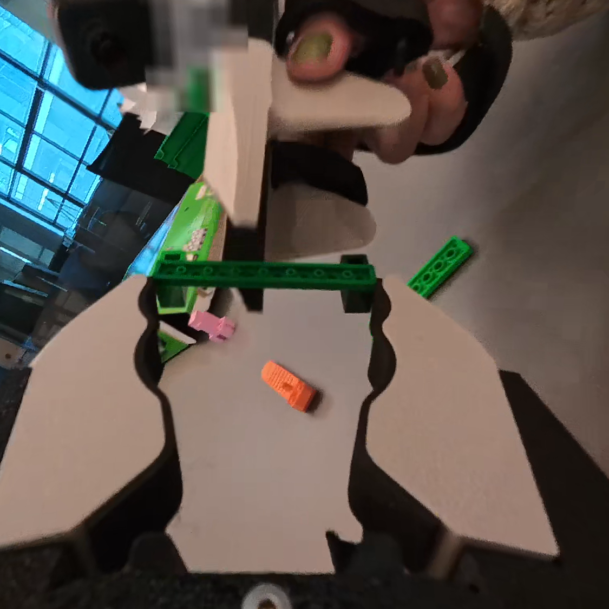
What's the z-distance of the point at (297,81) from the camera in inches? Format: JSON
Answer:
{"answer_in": 5}
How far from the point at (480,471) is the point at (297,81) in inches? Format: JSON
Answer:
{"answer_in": 4}
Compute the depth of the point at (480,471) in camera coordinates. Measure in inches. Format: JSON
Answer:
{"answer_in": 3}
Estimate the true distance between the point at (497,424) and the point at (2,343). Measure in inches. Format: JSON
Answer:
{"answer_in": 169}
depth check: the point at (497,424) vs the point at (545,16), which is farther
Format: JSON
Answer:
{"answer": "point at (545,16)"}
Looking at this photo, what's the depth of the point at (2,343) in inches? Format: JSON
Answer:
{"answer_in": 137}
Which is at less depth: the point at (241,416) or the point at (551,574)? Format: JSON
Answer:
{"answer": "point at (551,574)"}
